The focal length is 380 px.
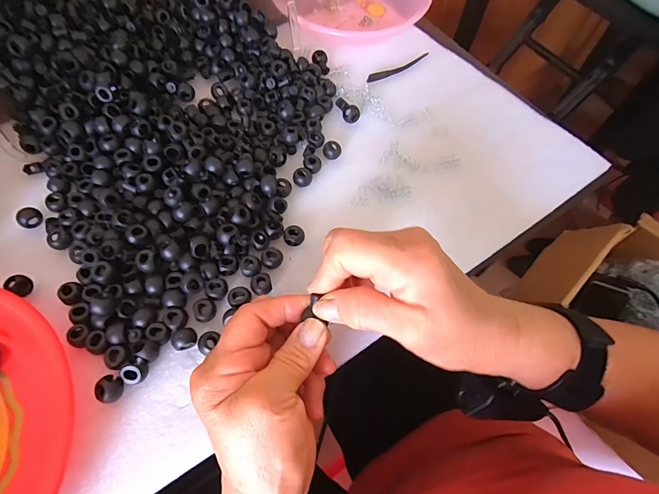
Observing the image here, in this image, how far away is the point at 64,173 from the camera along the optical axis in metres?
0.338

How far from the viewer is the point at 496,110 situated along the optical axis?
0.401 meters

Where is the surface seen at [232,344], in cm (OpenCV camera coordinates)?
(-5.6, 5.6, 21.9)

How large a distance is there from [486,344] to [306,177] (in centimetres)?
21.3

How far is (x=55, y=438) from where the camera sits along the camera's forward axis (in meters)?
0.229

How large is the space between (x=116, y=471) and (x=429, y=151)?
363 millimetres

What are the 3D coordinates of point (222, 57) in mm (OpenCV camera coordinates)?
(-115, -204, 405)

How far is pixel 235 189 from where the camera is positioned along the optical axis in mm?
331

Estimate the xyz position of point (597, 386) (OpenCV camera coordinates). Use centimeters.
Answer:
(17.1, 8.9, 24.2)

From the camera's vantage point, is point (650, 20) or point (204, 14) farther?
point (650, 20)

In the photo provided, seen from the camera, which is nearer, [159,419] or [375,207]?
[159,419]

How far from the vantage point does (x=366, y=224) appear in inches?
13.34

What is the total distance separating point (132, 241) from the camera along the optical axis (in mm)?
299

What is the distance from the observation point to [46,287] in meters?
0.298

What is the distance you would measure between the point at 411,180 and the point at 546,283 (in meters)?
0.339

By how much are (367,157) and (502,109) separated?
6.28 inches

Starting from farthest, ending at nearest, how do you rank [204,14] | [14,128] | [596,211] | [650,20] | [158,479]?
[596,211] > [650,20] > [204,14] > [14,128] > [158,479]

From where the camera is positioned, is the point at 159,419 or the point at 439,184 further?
the point at 439,184

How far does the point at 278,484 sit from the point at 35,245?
0.922 feet

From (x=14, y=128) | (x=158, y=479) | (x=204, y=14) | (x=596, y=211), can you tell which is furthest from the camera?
(x=596, y=211)

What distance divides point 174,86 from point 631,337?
439 millimetres

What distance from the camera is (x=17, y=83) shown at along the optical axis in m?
0.344

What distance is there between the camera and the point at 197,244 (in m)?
0.290
